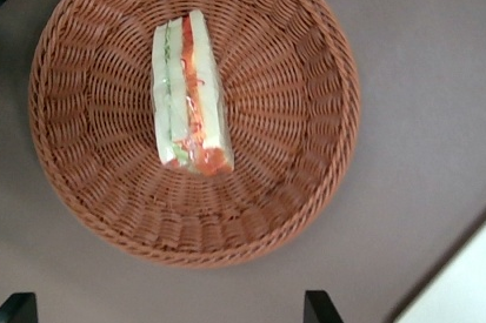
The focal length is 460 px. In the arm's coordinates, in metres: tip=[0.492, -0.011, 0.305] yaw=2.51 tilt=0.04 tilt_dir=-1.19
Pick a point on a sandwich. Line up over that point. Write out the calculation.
Sandwich: at (190, 96)
Going straight down, the gripper lands at: (223, 171)
Gap right in the picture ≈ -0.024 m
Gap up in the picture ≈ 0.065 m
Picture right, in the arm's axes = (cos(yaw), sin(yaw)) = (cos(2.51), sin(2.51)) = (-0.807, 0.590)
Picture up, in the arm's axes = (-sin(yaw), cos(yaw)) = (-0.590, -0.807)
Move = gap right × picture right + gap up × picture up = -0.024 × (-0.807, 0.590) + 0.065 × (-0.590, -0.807) = (-0.019, -0.067) m
New position = tip + move = (0.492, -0.011) + (-0.019, -0.067) = (0.473, -0.078) m
Distance to move = √((-0.019)² + (-0.067)²) = 0.070 m
Lined up before moving (within 0.02 m)? 0.070 ≥ 0.02, so no
